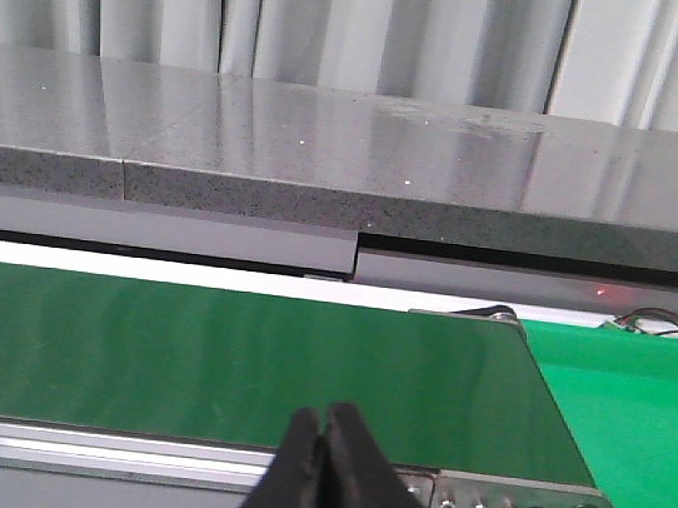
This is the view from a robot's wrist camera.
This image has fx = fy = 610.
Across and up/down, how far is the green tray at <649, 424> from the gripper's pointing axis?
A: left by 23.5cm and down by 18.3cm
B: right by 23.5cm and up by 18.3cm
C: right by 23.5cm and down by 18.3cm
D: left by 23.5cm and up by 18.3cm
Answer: C
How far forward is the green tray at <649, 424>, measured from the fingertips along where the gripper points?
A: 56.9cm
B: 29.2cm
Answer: B
